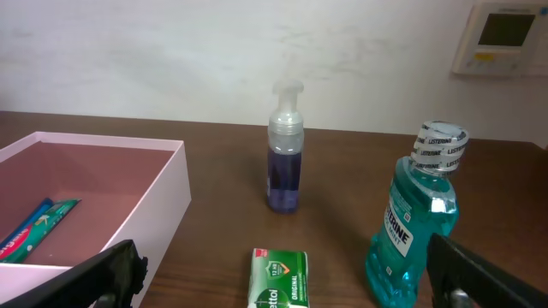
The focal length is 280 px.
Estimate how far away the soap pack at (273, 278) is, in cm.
25.5
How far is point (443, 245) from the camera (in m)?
0.080
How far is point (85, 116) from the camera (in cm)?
63.6
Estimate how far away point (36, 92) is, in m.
0.627
